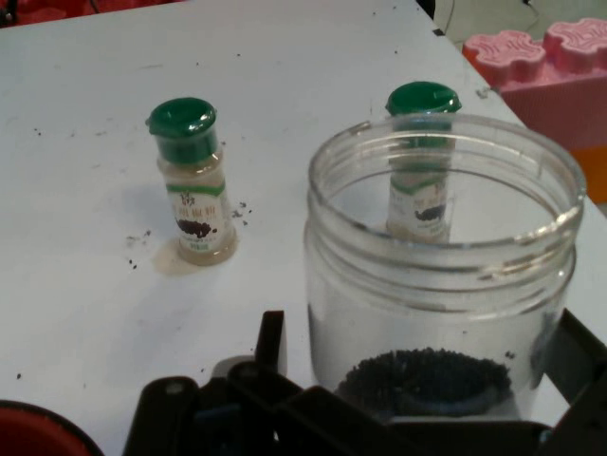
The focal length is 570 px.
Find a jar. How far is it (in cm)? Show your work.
Location: (182, 123)
Edges: (166, 186), (224, 176)
Span in the image = √((224 - 166)² + (186 - 176)²) = 59 px
Real span ≈ 3.4 cm
Distance from the camera = focal length · real span / span in the image = 570 · 3.4 / 59 = 32.8 cm
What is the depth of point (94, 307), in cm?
35.4
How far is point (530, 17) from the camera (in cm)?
178.1
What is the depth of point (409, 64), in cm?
54.7
